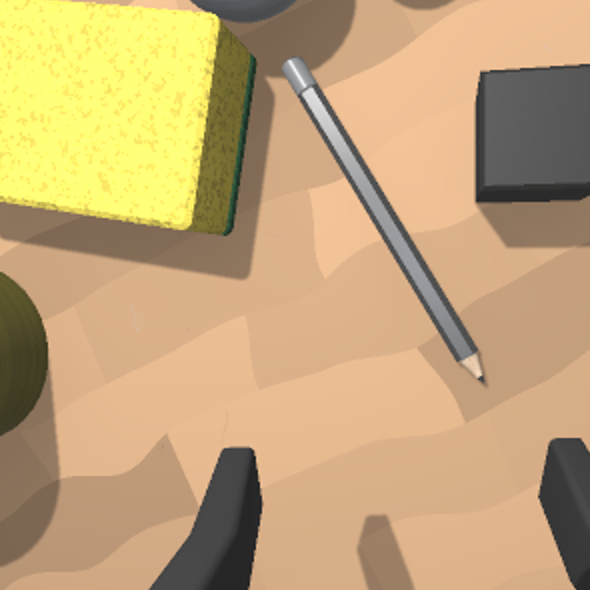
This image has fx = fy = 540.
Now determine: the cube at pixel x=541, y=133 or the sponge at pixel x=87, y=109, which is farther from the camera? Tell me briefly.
The sponge, by depth.
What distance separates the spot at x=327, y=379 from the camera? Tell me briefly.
About 21.5 centimeters.
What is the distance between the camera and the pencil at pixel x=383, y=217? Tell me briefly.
19.7 centimeters or so.
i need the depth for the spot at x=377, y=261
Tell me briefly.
Estimated at 20.7 centimeters.
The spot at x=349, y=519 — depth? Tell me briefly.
Approximately 21.6 centimeters.
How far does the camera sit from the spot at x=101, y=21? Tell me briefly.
The camera is 19.1 centimeters from the spot at x=101, y=21.
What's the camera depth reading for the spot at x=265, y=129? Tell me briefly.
The spot at x=265, y=129 sits about 21.7 centimeters away.
